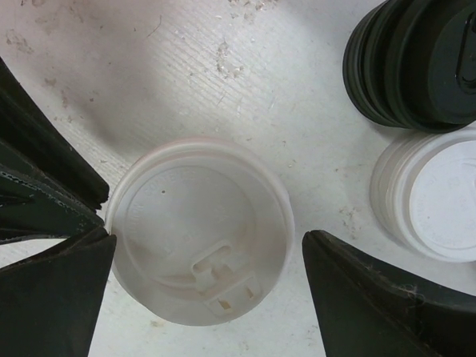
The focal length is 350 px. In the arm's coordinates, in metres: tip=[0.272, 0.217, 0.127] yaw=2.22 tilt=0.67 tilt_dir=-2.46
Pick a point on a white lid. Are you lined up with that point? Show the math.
White lid: at (200, 218)
Spot straight below the gripper: (206, 231)
Gap right in the picture ≈ -0.003 m
Gap up in the picture ≈ 0.006 m
Picture right, in the arm's axes = (cos(yaw), sin(yaw)) = (cos(2.22), sin(2.22)) = (-0.605, 0.797)
Picture up, in the arm's axes = (-sin(yaw), cos(yaw)) = (-0.797, -0.605)
Move = gap right * picture right + gap up * picture up = -0.003 * (-0.605, 0.797) + 0.006 * (-0.797, -0.605) = (-0.003, -0.006) m
New position = tip + move = (0.272, 0.217) + (-0.003, -0.006) = (0.269, 0.211) m
Distance to move = sqrt((-0.003)^2 + (-0.006)^2) = 0.007 m
Lined up (within 0.02 m)? 0.007 < 0.02, so yes
